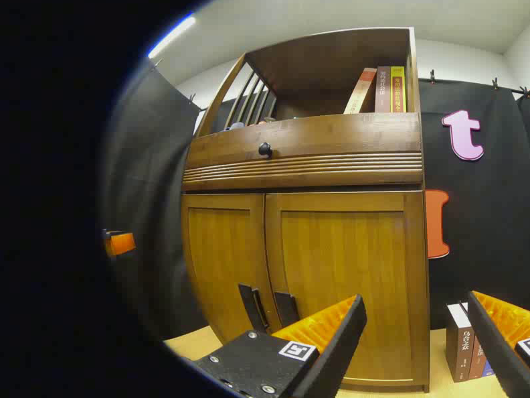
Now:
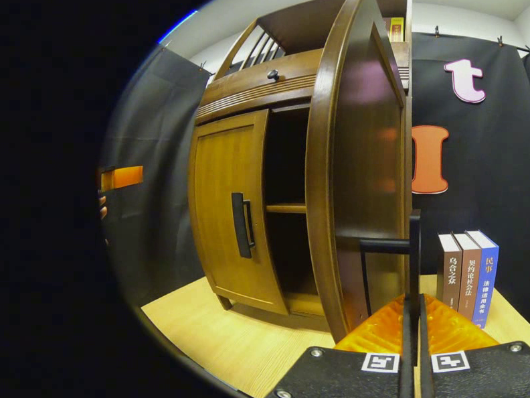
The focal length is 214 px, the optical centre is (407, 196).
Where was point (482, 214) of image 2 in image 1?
[484, 272]
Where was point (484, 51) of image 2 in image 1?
[480, 98]
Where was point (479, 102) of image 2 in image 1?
[477, 159]
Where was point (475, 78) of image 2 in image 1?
[473, 132]
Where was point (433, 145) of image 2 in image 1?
[434, 210]
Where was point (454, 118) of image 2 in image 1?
[453, 179]
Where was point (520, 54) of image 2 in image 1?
[515, 97]
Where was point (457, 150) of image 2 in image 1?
[457, 213]
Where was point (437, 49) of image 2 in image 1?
[434, 99]
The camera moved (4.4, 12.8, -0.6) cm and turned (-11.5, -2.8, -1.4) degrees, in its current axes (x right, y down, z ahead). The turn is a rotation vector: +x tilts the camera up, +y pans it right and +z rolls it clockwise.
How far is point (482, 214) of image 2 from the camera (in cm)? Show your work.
Match in image 1: (484, 272)
Lens distortion: too large to triangulate
Depth by eye ≈ 90.8 cm
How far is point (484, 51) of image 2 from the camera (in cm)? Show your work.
Match in image 1: (480, 98)
Lens distortion: too large to triangulate
Depth by eye ≈ 92.6 cm
